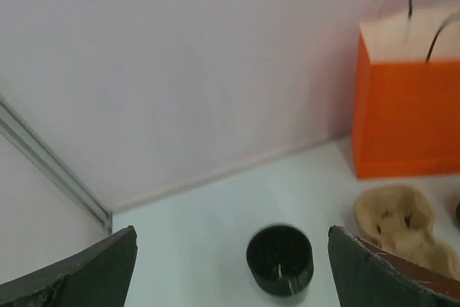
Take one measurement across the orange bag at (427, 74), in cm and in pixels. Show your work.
Real size ≈ 27.8 cm
Endpoints: (427, 9), (427, 174)
Size in the image = 174 − 9 = 165 px
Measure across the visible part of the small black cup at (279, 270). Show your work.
Real size ≈ 9.8 cm
Endpoints: (279, 225), (279, 296)
Size in the image = 296 − 225 = 71 px
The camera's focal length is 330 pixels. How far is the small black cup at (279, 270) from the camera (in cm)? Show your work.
Distance from the camera = focal length × real size ÷ size in the image = 330 × 9.8 ÷ 71 = 45.5 cm
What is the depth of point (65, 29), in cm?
46.6
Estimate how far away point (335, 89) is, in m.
0.66
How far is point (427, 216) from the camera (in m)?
0.48
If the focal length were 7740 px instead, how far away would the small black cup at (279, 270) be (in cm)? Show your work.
Distance from the camera = focal length × real size ÷ size in the image = 7740 × 9.8 ÷ 71 = 1068.3 cm
